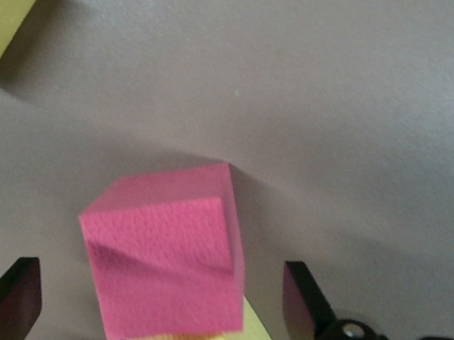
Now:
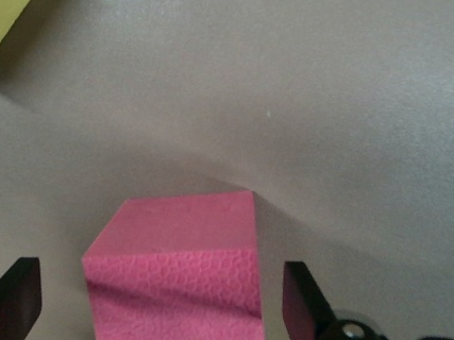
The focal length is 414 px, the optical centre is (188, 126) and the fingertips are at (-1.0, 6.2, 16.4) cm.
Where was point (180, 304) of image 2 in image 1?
[164, 260]
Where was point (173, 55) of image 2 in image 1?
[153, 49]
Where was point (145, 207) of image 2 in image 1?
[134, 180]
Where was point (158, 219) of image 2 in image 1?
[145, 187]
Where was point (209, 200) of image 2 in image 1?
[191, 171]
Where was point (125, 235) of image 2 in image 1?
[117, 198]
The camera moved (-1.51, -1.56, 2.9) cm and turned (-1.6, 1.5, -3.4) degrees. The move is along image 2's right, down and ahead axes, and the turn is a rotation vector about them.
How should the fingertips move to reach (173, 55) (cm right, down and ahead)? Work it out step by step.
Match in image 1: (153, 49)
Lens distortion: small
Corrected for the turn = (153, 49) rotated by (1.6, -1.5, 3.4) degrees = (147, 34)
Shift in x = 147 − 173 = -26 px
Pixels from centre = 147 − 188 = -41 px
Depth = (focal length × move right − pixels from centre × move ahead) ÷ shift = (414 × (-1.51) − (-41) × 2.9) ÷ (-26) = (-625.14 − (-118.9)) ÷ (-26) = -506.24 ÷ (-26) = 19.5 cm
Right of the camera = (x − centre x) × depth ÷ focal length = (173 − 188) × 19.5 ÷ 414 = -0.7 cm
Down from the camera = (y − centre y) × depth ÷ focal length = (55 − 126) × 19.5 ÷ 414 = -3.3 cm
Offset = (right, down, depth) − fingertips = (-0.7, -3.3, 19.5) − (-1.0, 6.2, 16.4) = (0.3, -9.5, 3.1) cm
Between the fingers? no
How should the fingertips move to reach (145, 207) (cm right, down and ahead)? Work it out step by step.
Match in image 1: (134, 180)
Lens distortion: small
Corrected for the turn = (134, 180) rotated by (1.6, -1.5, 3.4) degrees = (120, 165)
Shift in y = 165 − 207 = -42 px
Pixels from centre = 165 − 126 = 39 px
Depth = (focal length × move down − pixels from centre × move ahead) ÷ shift = (414 × (-1.56) − 39 × 2.9) ÷ (-42) = (-645.84 − 113.1) ÷ (-42) = -758.94 ÷ (-42) = 18.1 cm
Right of the camera = (x − centre x) × depth ÷ focal length = (145 − 188) × 18.1 ÷ 414 = -1.9 cm
Down from the camera = (y − centre y) × depth ÷ focal length = (207 − 126) × 18.1 ÷ 414 = 3.5 cm
Offset = (right, down, depth) − fingertips = (-1.9, 3.5, 18.1) − (-1.0, 6.2, 16.4) = (-0.9, -2.7, 1.7) cm
Between the fingers? no
